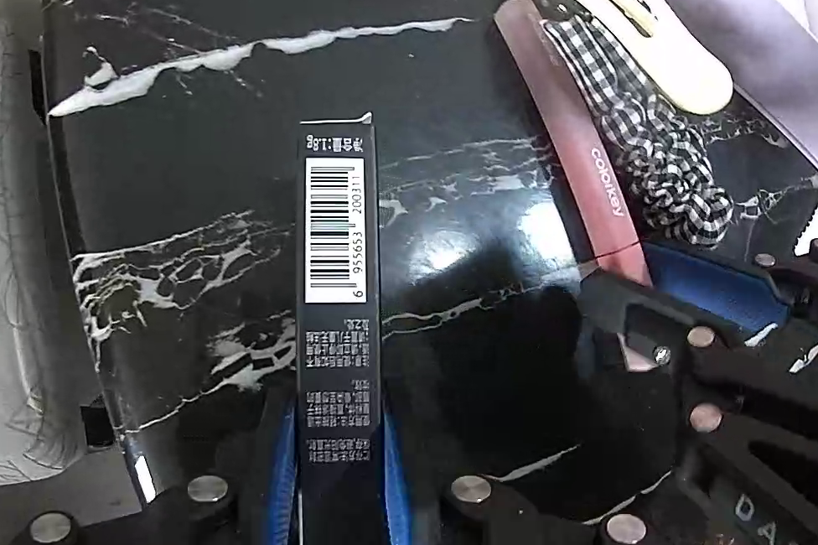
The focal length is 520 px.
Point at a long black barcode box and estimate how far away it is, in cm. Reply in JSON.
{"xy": [342, 511], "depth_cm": 9.9}
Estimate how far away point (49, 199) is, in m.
0.47
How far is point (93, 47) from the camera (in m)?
0.14
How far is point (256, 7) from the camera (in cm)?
15.3
